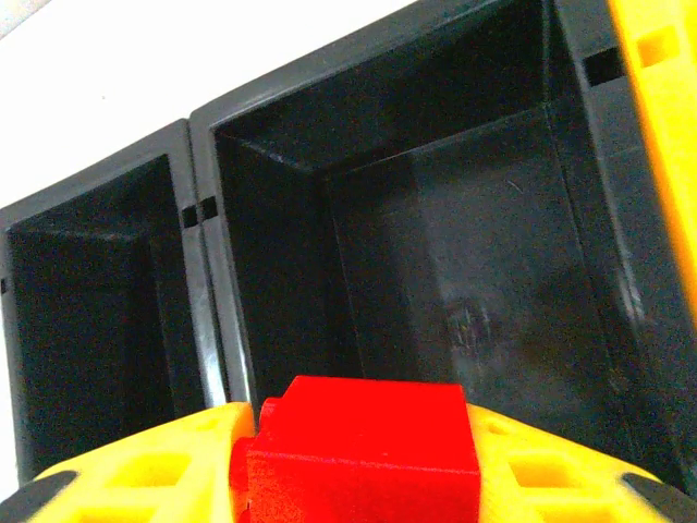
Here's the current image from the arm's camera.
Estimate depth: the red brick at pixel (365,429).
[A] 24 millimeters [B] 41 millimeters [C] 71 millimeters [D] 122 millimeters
[C]
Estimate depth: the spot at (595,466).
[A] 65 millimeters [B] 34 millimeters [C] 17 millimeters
[A]
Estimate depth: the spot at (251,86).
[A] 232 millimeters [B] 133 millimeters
[B]
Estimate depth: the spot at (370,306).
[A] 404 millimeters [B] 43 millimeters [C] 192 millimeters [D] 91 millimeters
[C]
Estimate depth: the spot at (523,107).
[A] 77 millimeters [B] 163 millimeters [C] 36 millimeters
[B]
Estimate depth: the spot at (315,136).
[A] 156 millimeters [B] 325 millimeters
[A]
